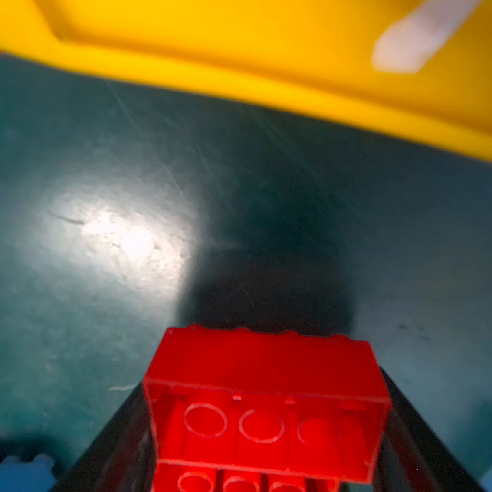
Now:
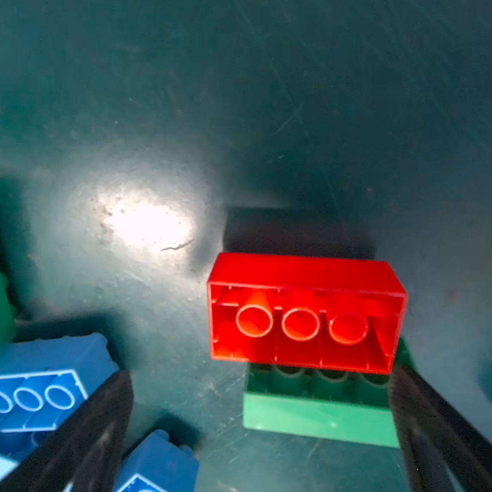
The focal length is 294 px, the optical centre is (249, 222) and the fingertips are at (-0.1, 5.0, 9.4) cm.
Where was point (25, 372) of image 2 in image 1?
out of view
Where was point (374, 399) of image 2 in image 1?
out of view
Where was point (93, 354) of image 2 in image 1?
[33, 490]
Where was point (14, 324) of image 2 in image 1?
out of view
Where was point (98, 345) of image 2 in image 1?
[40, 476]
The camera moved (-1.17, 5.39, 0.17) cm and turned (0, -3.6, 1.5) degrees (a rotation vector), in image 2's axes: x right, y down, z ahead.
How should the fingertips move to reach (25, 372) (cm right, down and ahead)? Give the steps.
Match in image 1: out of view, so can't triangulate
Estimated depth: about 12.0 cm
Right of the camera: about -9.2 cm
Down from the camera: about 5.8 cm
From the fingertips = (right, down, depth) - fingertips = (-9.2, 5.8, 12.0) - (-0.1, 5.0, 9.4) = (-9.1, 0.8, 2.6) cm
Would closing now pinch that exact spot? no
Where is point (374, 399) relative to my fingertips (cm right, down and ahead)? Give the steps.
Match in image 1: out of view, so can't triangulate
Estimated depth: about 9.9 cm
Right of the camera: about 4.3 cm
Down from the camera: about 5.6 cm
From the fingertips = (right, down, depth) - fingertips = (4.3, 5.6, 9.9) - (-0.1, 5.0, 9.4) = (4.4, 0.6, 0.5) cm
Would closing now pinch that exact spot? maybe
